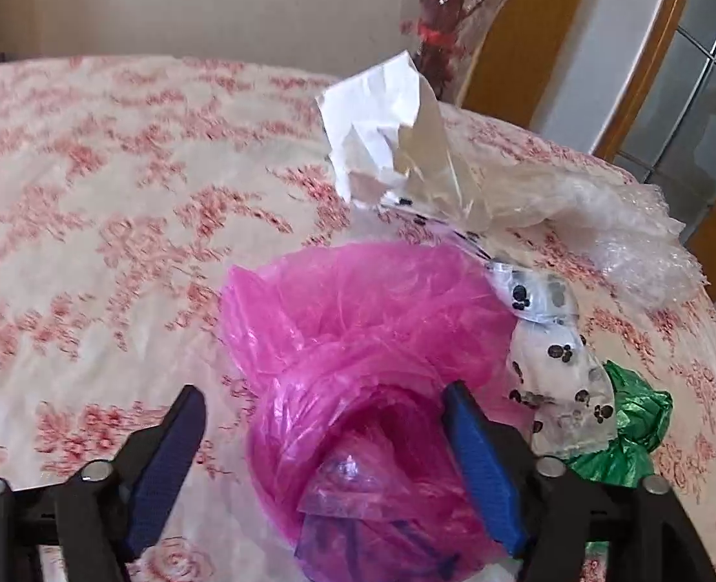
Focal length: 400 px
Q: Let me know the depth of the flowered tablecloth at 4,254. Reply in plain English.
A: Relative to the camera, the flowered tablecloth at 4,254 sits at a depth of 14 cm.
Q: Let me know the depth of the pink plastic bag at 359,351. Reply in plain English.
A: Relative to the camera, the pink plastic bag at 359,351 sits at a depth of 11 cm.
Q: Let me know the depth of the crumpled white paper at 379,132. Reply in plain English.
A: Relative to the camera, the crumpled white paper at 379,132 sits at a depth of 18 cm.
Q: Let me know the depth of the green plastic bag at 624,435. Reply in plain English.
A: Relative to the camera, the green plastic bag at 624,435 sits at a depth of 14 cm.
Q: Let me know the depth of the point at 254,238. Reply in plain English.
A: Relative to the camera, the point at 254,238 sits at a depth of 19 cm.
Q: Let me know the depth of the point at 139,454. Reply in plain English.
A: Relative to the camera, the point at 139,454 sits at a depth of 7 cm.
